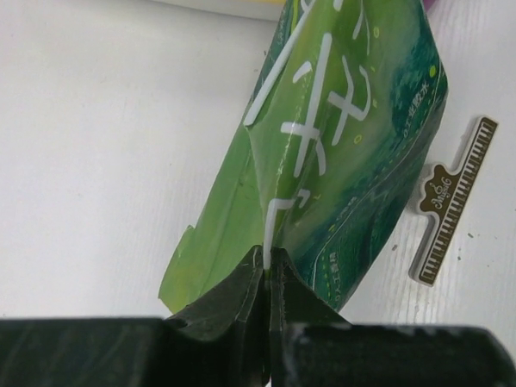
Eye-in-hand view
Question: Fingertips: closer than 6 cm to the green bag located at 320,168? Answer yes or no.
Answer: Yes.

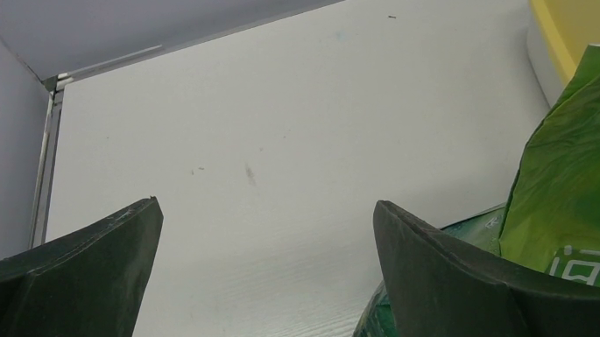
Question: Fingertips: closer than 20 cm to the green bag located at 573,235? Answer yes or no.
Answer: Yes.

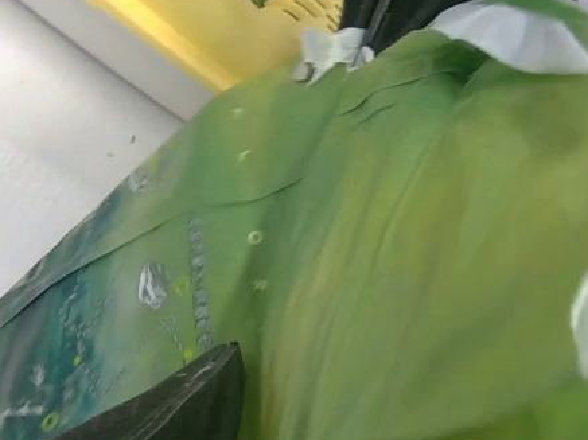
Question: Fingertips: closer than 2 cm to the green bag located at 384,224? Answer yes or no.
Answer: No.

